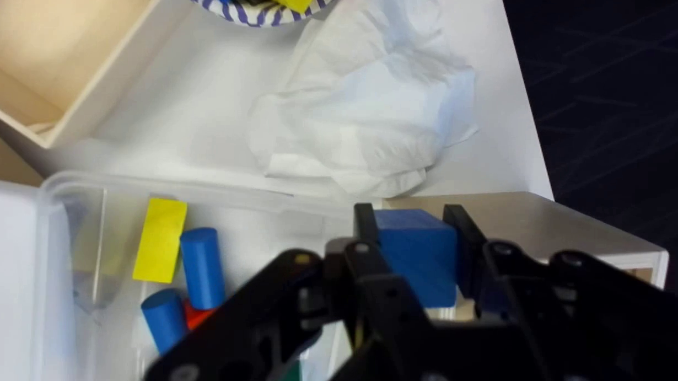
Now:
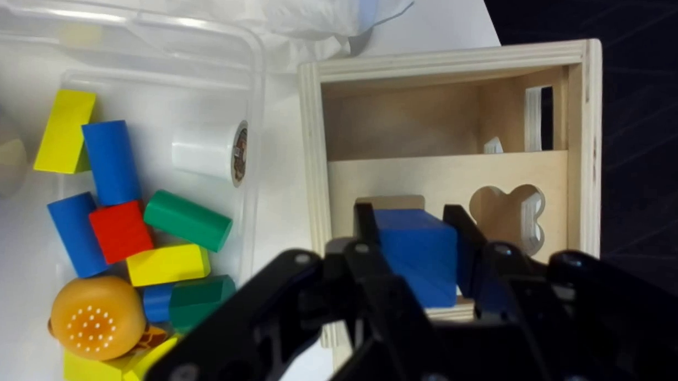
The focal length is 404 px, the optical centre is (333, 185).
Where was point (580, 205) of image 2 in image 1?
hidden
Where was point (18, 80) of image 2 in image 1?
[110, 187]
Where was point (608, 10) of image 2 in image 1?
[591, 43]
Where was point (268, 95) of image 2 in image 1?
[345, 206]
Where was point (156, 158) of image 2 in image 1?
[238, 258]
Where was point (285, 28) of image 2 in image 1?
[382, 172]
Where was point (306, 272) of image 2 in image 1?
on the gripper
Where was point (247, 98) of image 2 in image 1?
[326, 208]
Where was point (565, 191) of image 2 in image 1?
hidden
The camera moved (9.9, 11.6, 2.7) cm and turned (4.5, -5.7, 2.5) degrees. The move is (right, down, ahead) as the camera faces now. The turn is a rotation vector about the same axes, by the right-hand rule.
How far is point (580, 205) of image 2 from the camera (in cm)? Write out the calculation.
Same point in image 1: hidden, so can't triangulate
Depth by eye ≈ 20.1 cm
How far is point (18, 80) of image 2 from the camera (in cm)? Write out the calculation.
Same point in image 1: (110, 187)
Lens distortion: small
Without the rotation = (110, 187) rotated by (-4.5, 5.7, -2.5) degrees = (160, 226)
Shift in y = 226 − 80 = 146 px
Pixels from centre = 226 − 185 = 41 px
Depth = (focal length × move down − pixels from centre × move ahead) ÷ shift = (404 × 11.6 − 41 × 2.7) ÷ 146 = (4686.4 − 110.7) ÷ 146 = 4575.7 ÷ 146 = 31.3 cm
